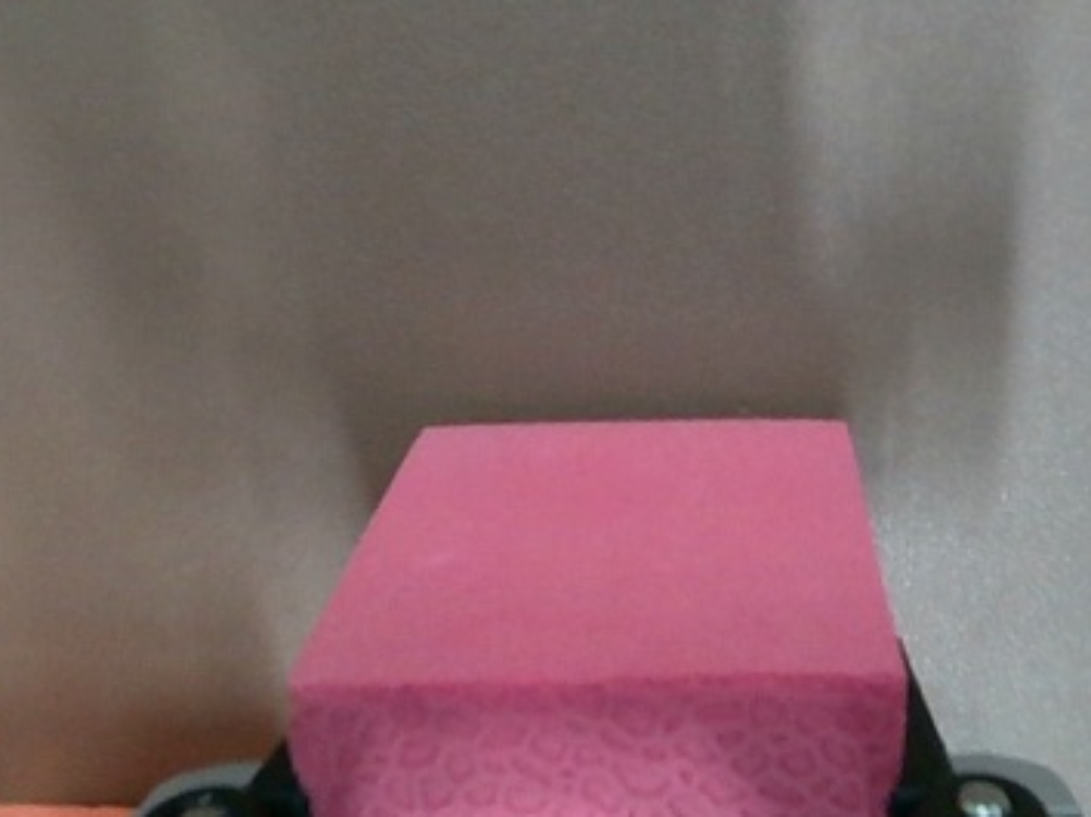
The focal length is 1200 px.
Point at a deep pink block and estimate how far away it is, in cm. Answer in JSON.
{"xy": [599, 679], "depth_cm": 10.9}
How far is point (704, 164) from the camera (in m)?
0.17
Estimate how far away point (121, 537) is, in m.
0.18
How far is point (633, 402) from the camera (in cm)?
17.6
